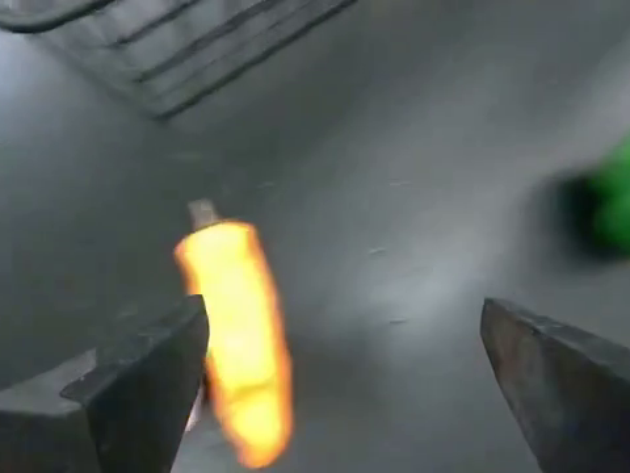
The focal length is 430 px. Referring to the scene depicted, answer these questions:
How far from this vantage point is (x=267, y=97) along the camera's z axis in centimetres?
25.6

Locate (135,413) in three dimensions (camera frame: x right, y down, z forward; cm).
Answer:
(-3.0, 3.0, 7.0)

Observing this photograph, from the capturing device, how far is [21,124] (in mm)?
247

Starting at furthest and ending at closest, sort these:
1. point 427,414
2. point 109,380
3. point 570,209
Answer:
point 570,209 → point 427,414 → point 109,380

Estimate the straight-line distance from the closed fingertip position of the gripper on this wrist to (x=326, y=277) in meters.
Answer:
0.128

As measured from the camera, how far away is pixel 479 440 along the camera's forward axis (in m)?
0.225

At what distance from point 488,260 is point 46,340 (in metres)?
0.249

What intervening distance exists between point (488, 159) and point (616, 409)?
0.210 meters

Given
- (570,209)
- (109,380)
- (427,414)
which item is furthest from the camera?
(570,209)

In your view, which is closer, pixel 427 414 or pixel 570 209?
pixel 427 414

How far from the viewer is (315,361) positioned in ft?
0.752

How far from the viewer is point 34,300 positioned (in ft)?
0.753

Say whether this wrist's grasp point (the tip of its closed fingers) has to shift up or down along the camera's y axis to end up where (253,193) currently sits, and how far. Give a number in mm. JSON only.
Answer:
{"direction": "up", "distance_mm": 45}

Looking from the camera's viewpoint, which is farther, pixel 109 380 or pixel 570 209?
pixel 570 209

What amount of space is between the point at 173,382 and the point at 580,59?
0.304 metres

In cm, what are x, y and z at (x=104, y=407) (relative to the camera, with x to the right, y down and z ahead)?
(-3.1, 2.5, 6.1)

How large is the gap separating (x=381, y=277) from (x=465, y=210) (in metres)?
0.064

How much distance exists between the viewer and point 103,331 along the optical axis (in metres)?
0.228

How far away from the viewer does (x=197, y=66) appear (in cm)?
25.7

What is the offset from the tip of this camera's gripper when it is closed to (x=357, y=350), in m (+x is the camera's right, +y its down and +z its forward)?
(0.014, 0.042, 0.122)

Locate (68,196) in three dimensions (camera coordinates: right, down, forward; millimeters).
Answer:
(-141, -23, 240)

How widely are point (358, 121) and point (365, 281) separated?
9.5 cm

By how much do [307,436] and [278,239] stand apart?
10.7 cm

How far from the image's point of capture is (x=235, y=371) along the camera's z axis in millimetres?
202

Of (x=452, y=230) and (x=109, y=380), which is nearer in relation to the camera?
(x=109, y=380)

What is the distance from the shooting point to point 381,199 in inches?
9.73

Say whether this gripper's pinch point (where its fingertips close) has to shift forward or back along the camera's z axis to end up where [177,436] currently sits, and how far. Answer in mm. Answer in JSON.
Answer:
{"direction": "back", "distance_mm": 22}
